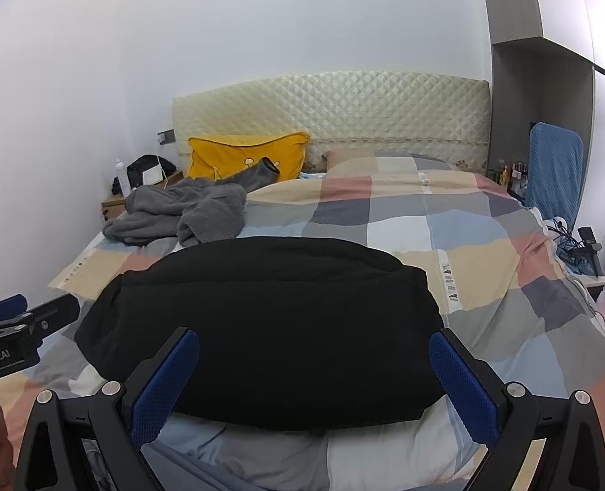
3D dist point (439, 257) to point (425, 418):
426 mm
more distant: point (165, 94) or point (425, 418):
point (165, 94)
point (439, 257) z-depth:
631 mm
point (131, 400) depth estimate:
61 mm
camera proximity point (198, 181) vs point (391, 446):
point (391, 446)
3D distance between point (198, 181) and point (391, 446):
1158 mm
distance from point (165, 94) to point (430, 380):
1850 mm
